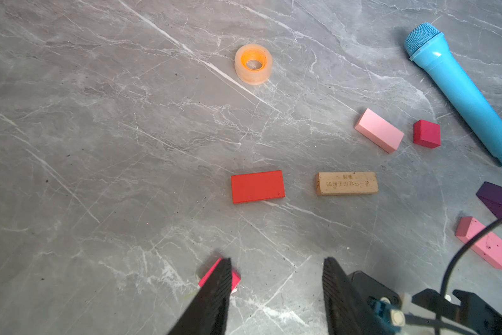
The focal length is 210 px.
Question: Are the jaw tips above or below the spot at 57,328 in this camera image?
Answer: Above.

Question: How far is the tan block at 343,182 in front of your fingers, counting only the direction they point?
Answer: 6.1 inches.

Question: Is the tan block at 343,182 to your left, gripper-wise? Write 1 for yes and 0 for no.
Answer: 0

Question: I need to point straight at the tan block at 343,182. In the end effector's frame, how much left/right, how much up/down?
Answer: 3.3 inches to the right; 2.5 inches down.

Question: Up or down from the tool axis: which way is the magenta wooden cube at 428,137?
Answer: Down.

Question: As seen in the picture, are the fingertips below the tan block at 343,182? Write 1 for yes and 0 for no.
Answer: 1.

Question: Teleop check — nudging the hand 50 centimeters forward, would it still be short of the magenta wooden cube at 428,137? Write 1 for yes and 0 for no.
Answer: 0

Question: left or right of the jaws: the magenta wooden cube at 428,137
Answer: Right.

